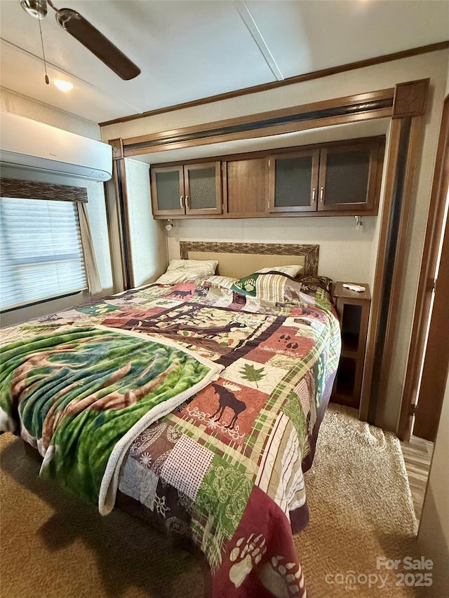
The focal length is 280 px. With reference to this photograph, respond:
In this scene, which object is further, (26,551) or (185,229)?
(185,229)

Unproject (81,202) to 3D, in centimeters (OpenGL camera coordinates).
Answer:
(-147, 100, -288)

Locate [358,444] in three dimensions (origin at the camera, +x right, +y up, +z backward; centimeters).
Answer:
(94, -102, -196)

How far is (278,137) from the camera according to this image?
226 cm

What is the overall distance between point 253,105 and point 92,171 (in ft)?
5.09

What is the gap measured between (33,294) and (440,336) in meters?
3.34

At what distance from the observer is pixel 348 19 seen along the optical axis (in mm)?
1459

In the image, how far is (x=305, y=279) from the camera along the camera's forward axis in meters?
2.67

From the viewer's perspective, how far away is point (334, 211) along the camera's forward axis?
2.38 meters

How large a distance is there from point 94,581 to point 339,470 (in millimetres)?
1386

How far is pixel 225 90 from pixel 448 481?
2760 millimetres

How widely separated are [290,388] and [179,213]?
8.03 feet

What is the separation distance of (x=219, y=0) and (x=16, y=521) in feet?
9.21

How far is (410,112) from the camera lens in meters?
1.72

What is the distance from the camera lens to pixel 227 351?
166 centimetres

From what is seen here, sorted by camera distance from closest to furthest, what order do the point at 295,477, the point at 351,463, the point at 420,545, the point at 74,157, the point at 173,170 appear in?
the point at 295,477 < the point at 420,545 < the point at 351,463 < the point at 74,157 < the point at 173,170

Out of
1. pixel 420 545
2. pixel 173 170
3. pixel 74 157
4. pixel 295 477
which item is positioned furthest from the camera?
pixel 173 170

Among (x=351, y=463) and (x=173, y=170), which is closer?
(x=351, y=463)

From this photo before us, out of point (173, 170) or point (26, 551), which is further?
point (173, 170)

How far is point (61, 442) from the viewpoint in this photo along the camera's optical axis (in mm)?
1103

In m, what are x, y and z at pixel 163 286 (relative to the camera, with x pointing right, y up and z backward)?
(-0.68, 0.14, -3.14)

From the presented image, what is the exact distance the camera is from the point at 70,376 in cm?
134

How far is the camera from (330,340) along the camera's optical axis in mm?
1953
